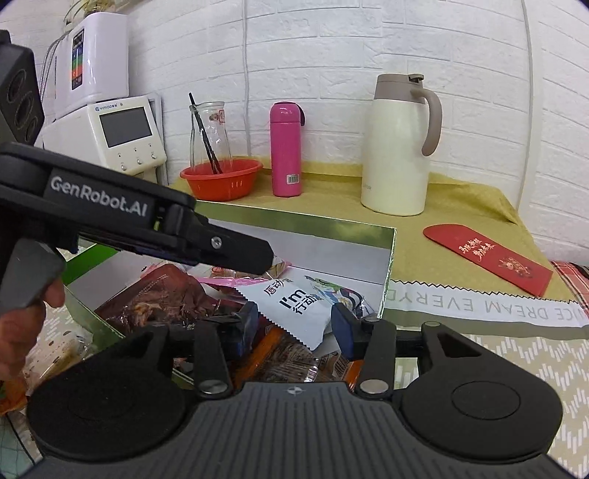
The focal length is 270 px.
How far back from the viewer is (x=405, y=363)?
0.184 metres

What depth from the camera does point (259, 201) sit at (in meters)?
0.549

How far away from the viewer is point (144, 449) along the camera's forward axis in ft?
0.104

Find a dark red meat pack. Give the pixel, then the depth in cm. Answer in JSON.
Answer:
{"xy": [162, 295], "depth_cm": 21.7}

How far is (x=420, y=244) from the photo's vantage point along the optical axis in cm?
37.2

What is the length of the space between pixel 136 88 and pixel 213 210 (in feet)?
2.259

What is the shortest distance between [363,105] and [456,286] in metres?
0.422

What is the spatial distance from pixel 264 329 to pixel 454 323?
177 millimetres

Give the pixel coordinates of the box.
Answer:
(388,269)

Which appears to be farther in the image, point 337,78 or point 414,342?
point 337,78

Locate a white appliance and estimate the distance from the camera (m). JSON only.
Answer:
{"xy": [110, 128], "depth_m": 0.539}

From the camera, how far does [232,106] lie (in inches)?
24.19

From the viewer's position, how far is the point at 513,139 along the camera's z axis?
424 mm

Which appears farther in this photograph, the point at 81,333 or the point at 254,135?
the point at 254,135

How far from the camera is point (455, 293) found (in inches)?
10.23

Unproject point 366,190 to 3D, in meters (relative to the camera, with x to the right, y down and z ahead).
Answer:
(0.135, -0.091, 0.501)

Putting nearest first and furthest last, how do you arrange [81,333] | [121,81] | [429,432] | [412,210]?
1. [429,432]
2. [81,333]
3. [412,210]
4. [121,81]

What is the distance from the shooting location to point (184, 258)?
10.1 centimetres

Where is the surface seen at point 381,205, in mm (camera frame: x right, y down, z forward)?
(158, -60, 481)

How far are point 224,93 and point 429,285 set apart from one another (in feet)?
2.039
